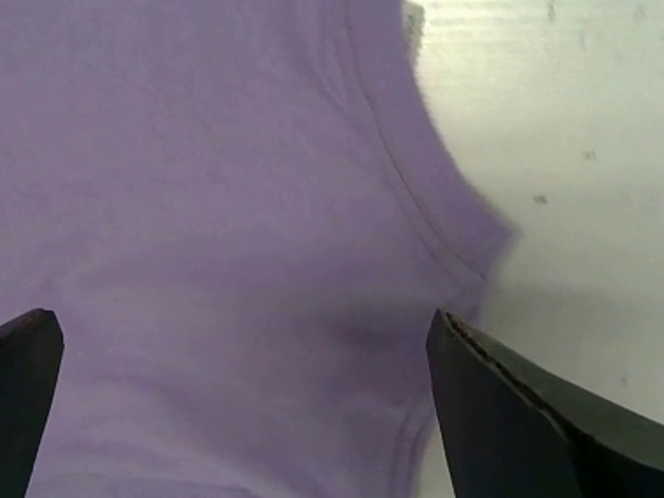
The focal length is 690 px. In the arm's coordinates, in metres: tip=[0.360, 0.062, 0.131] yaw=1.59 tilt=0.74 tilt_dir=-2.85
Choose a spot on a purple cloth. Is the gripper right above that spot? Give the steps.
Purple cloth: pixel (79, 71)
Going straight down, the gripper lands at: (331, 240)
Offset right in the picture ≈ -0.104 m
Offset up in the picture ≈ 0.065 m
Picture right, in the arm's axes = (cos(yaw), sin(yaw)) = (cos(1.59), sin(1.59)) = (-0.019, 1.000)
Picture up, in the arm's axes = (-sin(yaw), cos(yaw)) = (-1.000, -0.019)
Move = offset right * picture right + offset up * picture up = -0.104 * (-0.019, 1.000) + 0.065 * (-1.000, -0.019) = (-0.063, -0.105) m
Goal = tip + move = (0.360, 0.062) + (-0.063, -0.105) = (0.297, -0.043) m
Distance to move = sqrt((-0.063)^2 + (-0.105)^2) = 0.122 m
Lined up (within 0.02 m)? 0.122 >= 0.02, so no
